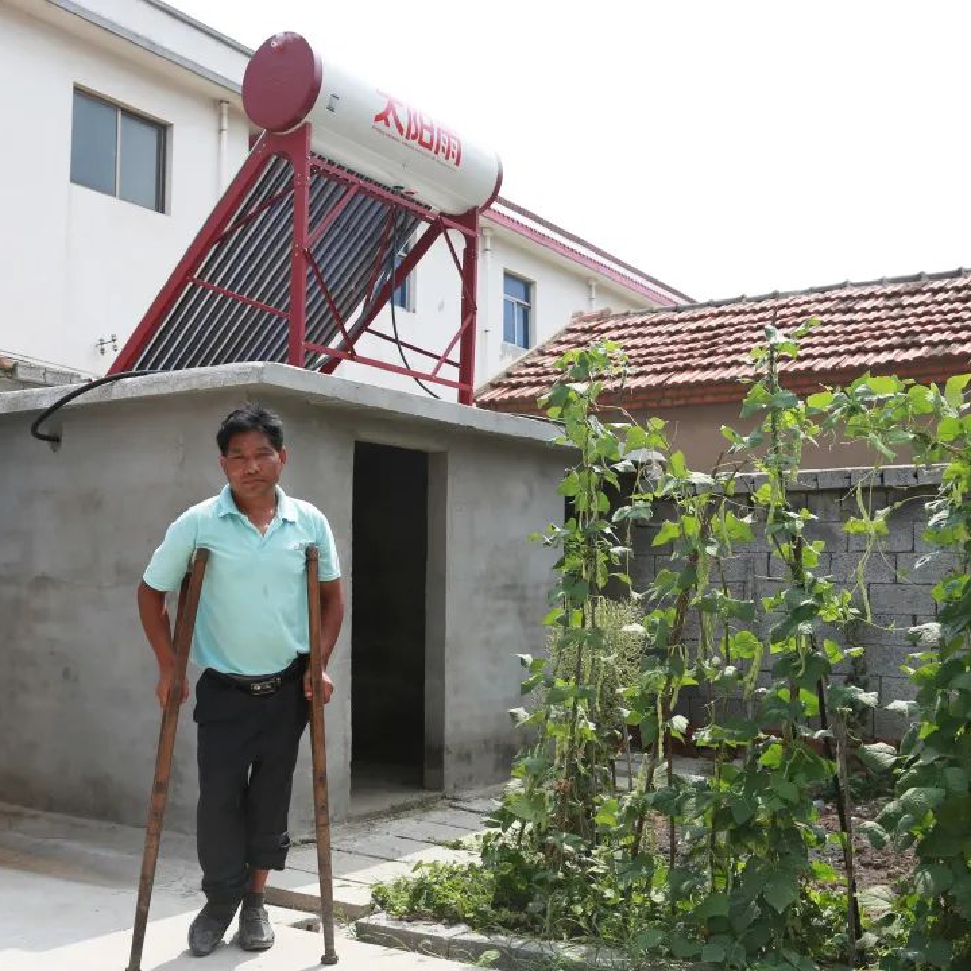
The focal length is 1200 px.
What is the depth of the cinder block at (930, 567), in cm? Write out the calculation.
Edges: (903, 567), (958, 567)
Real size ≈ 32.6 cm
Size in pixels = 958 − 903 = 55 px
Distance from the camera = focal length × real size / size in pixels = 1200 × 32.6 / 55 = 711.3 cm
